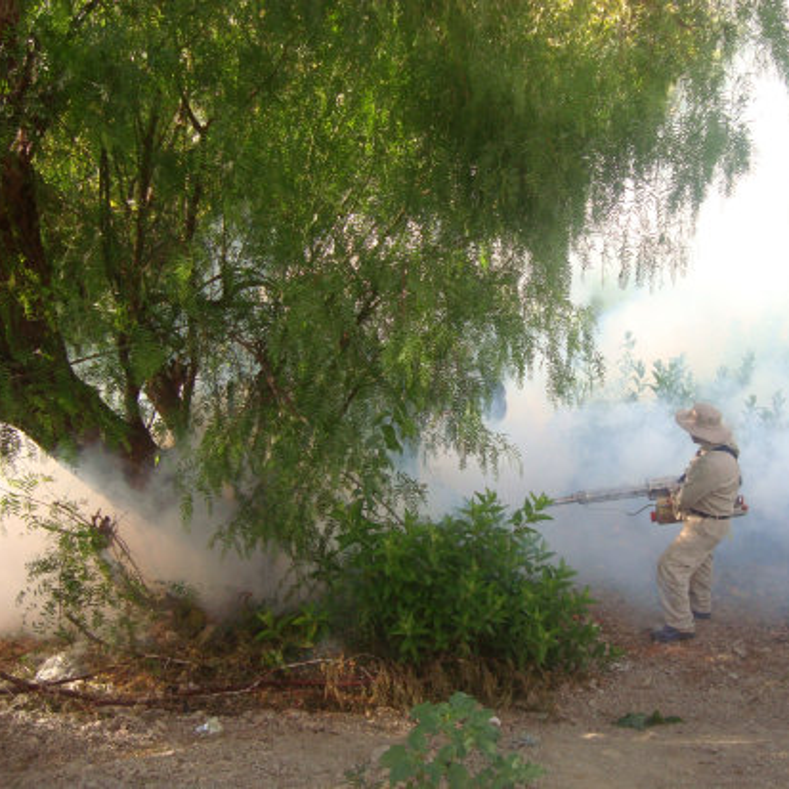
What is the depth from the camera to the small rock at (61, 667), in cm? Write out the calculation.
Opposite edges: (34, 675), (82, 665)
Real size across the line of sight ~ 24.8 cm
Size in the image = sqrt((82 - 34)**2 + (675 - 665)**2) = 49 px
Focal length ~ 940 px
Depth = focal length * real size / size in the image = 940 * 24.8 / 49 = 475.8 cm
